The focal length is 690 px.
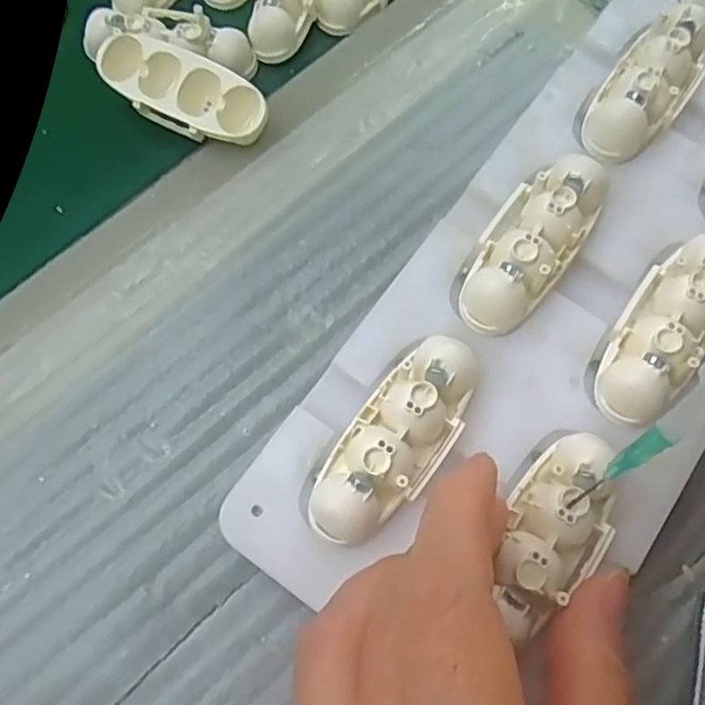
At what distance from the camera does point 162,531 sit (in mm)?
198

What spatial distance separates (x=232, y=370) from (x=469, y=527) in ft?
0.34

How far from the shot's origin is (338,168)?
9.49 inches

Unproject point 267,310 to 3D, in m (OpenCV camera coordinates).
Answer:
(-0.027, -0.014, 0.222)

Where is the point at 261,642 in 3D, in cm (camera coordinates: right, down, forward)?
(-2.5, 8.0, 19.0)

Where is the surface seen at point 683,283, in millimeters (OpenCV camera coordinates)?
(94, -20, 196)

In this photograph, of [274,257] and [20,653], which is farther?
[274,257]

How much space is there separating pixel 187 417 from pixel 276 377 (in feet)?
0.10

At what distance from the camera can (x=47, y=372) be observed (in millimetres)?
214

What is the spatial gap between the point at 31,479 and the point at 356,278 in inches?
4.58

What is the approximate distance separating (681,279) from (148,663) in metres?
0.18

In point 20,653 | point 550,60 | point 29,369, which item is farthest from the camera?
point 550,60

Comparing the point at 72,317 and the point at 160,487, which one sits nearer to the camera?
the point at 160,487

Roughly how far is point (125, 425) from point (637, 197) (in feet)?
0.57

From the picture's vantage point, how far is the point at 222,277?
225 millimetres

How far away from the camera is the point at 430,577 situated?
126 millimetres

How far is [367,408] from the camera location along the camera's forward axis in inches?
7.45

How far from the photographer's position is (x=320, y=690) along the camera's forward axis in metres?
0.14

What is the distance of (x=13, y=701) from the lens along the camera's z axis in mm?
182

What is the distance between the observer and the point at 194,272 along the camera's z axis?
0.743ft

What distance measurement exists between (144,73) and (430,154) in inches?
4.13

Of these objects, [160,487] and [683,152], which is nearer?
[160,487]

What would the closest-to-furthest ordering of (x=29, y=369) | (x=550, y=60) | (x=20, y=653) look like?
(x=20, y=653) → (x=29, y=369) → (x=550, y=60)
